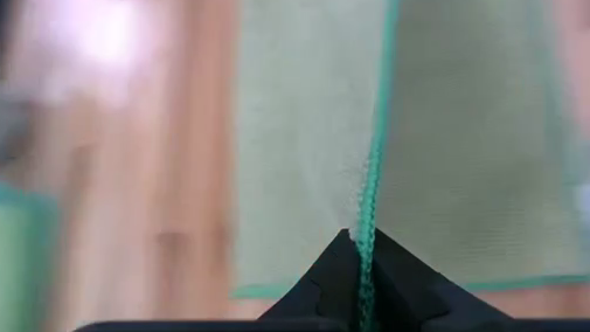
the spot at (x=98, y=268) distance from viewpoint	33 cm
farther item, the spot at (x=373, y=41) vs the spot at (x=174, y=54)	the spot at (x=174, y=54)
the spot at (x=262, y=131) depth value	27 cm
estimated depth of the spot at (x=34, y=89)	46 cm
